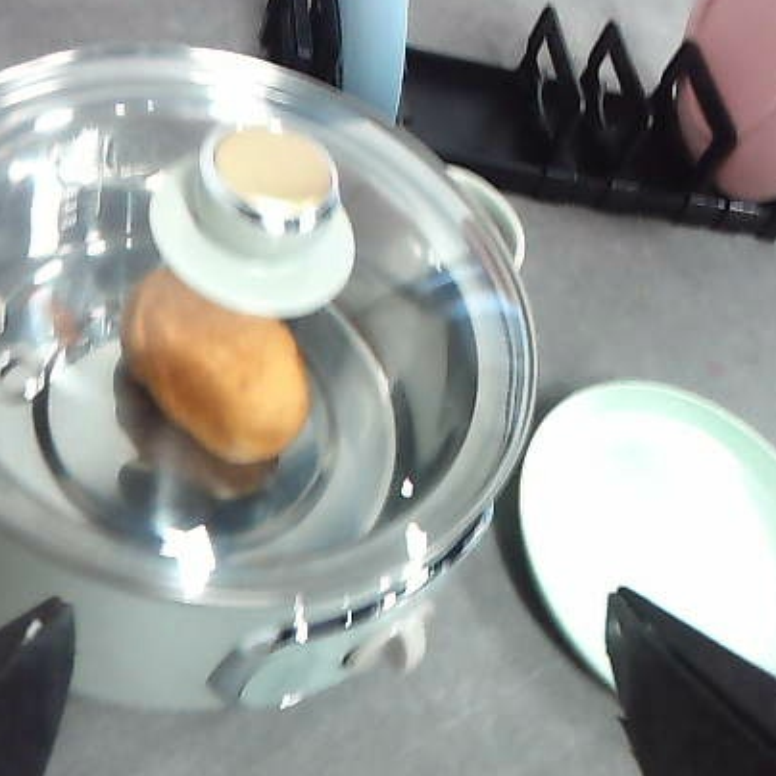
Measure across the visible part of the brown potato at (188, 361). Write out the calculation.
Real size: about 8.4 cm
Endpoints: (121, 330), (306, 415)
Size in the image = sqrt((306 - 121)^2 + (415 - 330)^2) = 204 px
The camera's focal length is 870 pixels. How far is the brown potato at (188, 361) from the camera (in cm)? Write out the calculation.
Depth = focal length * real size / size in the image = 870 * 8.4 / 204 = 35.8 cm
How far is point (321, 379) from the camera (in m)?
0.43
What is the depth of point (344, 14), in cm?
48.0
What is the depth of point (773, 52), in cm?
56.6
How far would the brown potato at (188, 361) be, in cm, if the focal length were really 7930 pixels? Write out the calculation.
Depth = focal length * real size / size in the image = 7930 * 8.4 / 204 = 326.5 cm
